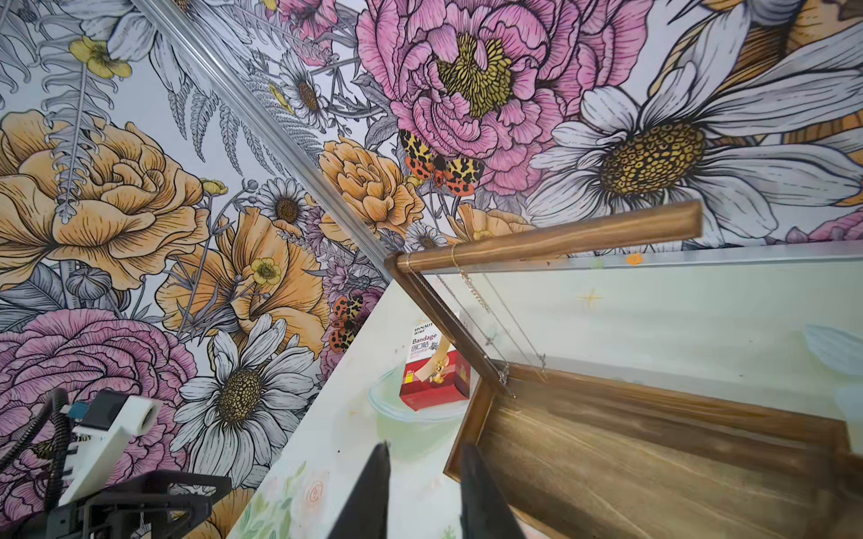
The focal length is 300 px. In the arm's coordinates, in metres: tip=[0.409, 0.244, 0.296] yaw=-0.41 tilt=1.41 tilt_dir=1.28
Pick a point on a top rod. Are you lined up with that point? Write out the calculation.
Top rod: at (561, 240)
Going straight down, the gripper lands: below the image
Offset right in the image ≈ 0.069 m
Offset up in the image ≈ 0.113 m
Image right, in the arm's axes = (cos(yaw), sin(yaw)) = (cos(-0.41), sin(-0.41)) = (0.917, -0.399)
Image up, in the arm's axes = (-sin(yaw), cos(yaw)) = (0.399, 0.917)
Move = offset right × image right + offset up × image up = 0.069 × (0.917, -0.399) + 0.113 × (0.399, 0.917) = (0.108, 0.076) m
Goal = tip + move = (0.409, 0.244) + (0.108, 0.076) = (0.517, 0.320) m
Length of the move = √(0.108² + 0.076²) = 0.132 m
Lined up (within 0.02 m)? 0.132 ≥ 0.02, so no
